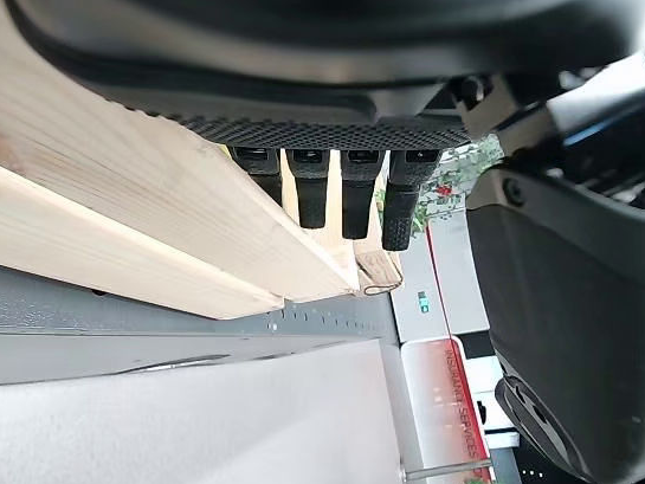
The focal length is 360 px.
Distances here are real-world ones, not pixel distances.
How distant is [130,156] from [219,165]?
26mm

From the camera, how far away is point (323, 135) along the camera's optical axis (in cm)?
8.3

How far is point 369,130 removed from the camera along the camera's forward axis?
8.2 cm

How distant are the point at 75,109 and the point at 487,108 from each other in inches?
3.81

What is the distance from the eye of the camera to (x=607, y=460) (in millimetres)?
69

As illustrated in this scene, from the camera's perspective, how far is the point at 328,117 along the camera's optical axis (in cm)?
6.3

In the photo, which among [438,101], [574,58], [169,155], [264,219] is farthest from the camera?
[264,219]

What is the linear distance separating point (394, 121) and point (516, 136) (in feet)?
0.08

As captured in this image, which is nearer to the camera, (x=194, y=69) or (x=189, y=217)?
(x=194, y=69)

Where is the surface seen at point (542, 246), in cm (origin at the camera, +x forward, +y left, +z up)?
(6.0, -3.7, -0.1)

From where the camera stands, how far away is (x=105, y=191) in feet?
0.41

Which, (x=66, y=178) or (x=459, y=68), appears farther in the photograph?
(x=66, y=178)

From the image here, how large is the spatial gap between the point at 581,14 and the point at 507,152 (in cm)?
2.3

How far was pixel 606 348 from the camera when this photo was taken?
2.34 inches

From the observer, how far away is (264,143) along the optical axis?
0.09 metres

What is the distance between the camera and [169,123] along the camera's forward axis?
0.10 meters

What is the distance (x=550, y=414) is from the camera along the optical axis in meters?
0.08

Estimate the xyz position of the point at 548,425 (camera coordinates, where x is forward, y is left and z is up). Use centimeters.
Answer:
(7.8, -5.1, -4.1)

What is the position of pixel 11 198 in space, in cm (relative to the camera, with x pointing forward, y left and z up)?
(11.9, 10.2, 1.4)

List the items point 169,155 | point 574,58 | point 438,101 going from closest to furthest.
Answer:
point 574,58 → point 438,101 → point 169,155

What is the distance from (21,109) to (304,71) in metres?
0.08

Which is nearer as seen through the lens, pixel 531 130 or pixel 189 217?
pixel 531 130
